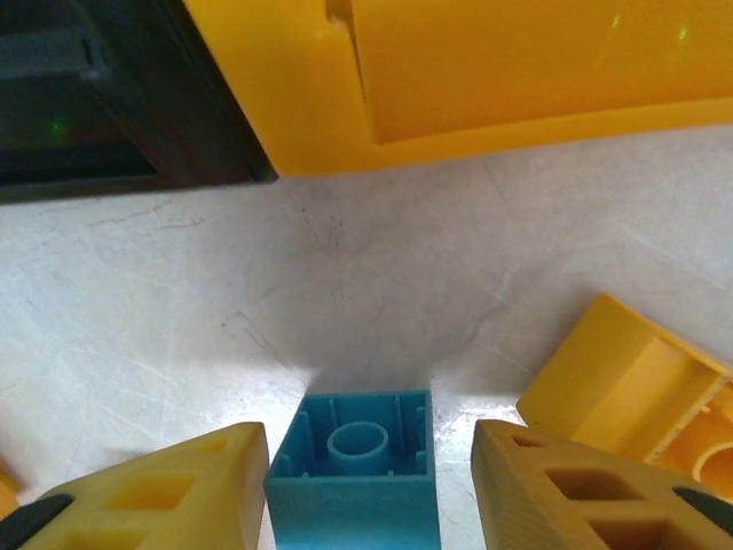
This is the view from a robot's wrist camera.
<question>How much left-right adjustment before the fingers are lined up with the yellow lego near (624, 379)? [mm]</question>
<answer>I'd say 47 mm right.</answer>
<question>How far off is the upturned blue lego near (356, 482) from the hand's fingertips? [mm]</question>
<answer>It's 14 mm.</answer>
